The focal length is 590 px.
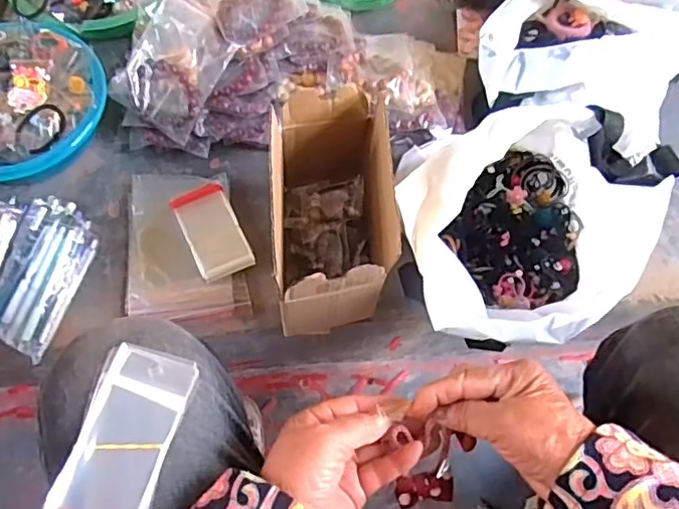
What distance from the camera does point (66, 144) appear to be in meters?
0.715

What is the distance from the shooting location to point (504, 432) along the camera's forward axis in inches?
13.93

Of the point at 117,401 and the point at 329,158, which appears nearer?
the point at 117,401

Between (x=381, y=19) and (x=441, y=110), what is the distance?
0.705 feet

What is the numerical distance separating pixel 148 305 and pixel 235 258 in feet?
0.374

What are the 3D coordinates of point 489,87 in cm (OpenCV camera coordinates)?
(19.7, -22.0, 77.1)

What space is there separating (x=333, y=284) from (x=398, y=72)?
328 mm

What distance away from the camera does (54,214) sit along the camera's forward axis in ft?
2.185

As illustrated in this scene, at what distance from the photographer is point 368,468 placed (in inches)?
15.39

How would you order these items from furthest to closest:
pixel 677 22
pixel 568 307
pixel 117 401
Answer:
pixel 677 22 → pixel 568 307 → pixel 117 401

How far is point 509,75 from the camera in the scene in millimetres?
762

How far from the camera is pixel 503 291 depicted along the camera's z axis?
0.697 metres

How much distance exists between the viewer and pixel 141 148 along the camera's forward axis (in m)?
0.759

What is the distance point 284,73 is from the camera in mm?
740

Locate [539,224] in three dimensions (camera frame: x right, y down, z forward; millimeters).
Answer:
(243, -36, 713)

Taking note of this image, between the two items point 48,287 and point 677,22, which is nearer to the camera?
point 48,287

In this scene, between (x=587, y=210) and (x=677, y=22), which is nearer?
(x=587, y=210)

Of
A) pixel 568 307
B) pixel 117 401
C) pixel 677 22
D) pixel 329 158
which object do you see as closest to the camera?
pixel 117 401

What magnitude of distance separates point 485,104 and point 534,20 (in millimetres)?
125

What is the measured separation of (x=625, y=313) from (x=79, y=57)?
75.8cm

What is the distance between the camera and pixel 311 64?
0.736m

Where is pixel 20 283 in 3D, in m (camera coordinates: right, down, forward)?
(-0.349, 0.031, 0.641)

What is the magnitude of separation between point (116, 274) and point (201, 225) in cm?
11.6
